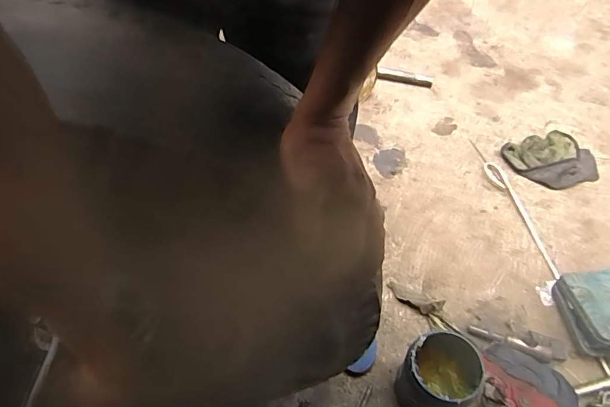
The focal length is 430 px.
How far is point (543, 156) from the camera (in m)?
1.190
